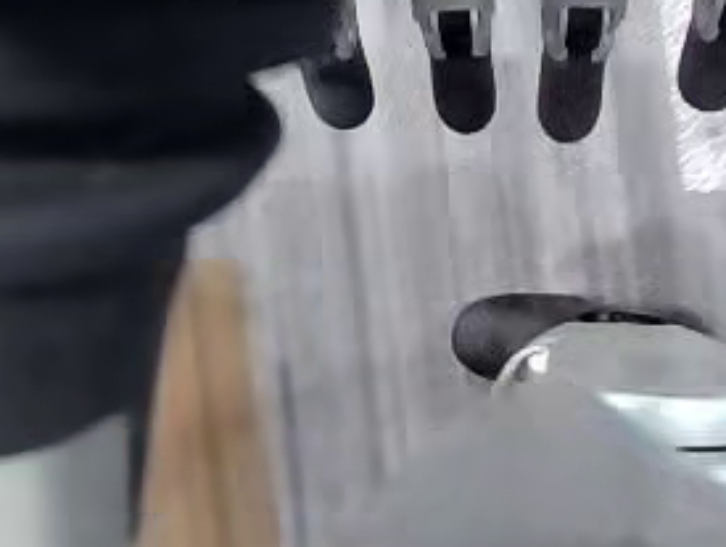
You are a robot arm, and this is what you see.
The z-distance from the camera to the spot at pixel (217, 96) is 2.6 inches.
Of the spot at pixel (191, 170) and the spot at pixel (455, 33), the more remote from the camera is the spot at pixel (455, 33).
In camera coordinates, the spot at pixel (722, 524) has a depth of 7.7 inches.
